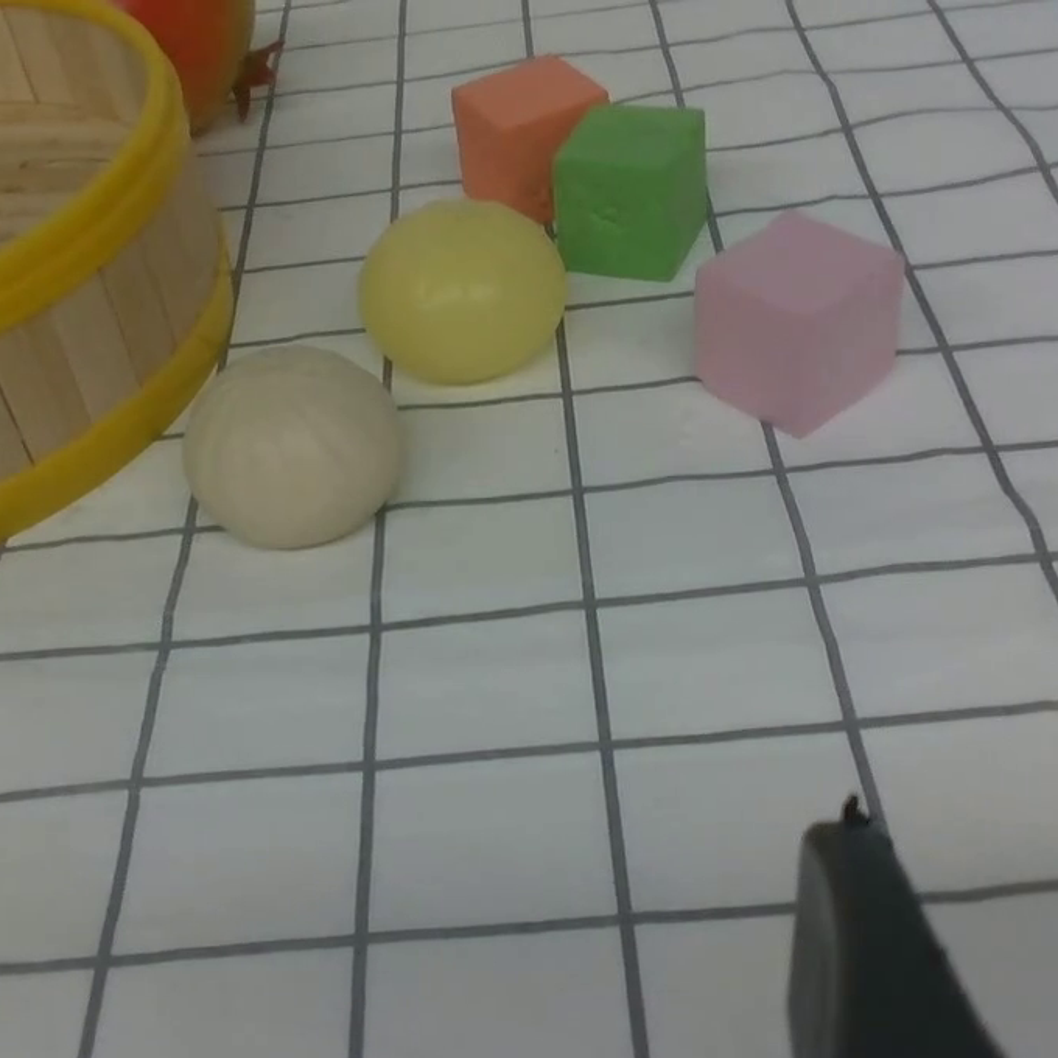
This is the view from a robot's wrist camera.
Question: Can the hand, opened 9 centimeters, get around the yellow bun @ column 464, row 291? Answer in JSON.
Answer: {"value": true}

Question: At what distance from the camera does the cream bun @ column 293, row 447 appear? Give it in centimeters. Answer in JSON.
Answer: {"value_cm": 32.4}

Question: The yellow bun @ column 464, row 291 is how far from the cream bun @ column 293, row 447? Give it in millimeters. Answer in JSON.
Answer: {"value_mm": 68}

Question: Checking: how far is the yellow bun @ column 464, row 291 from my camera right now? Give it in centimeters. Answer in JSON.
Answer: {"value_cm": 35.9}

